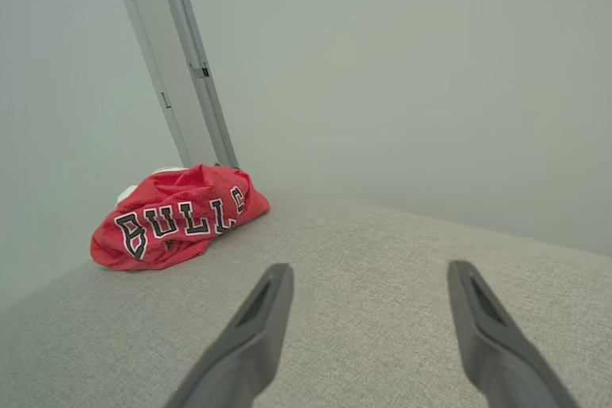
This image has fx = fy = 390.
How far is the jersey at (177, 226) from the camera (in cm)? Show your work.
Physical size: about 9.5 cm
Endpoints: (147, 177), (196, 255)
Size in the image = sqrt((196 - 147)^2 + (255 - 177)^2) = 92 px
Distance from the camera = focal length * physical size / size in the image = 390 * 9.5 / 92 = 40.3 cm
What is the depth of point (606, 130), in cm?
51.6
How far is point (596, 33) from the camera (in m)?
0.480
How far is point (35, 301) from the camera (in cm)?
40.3
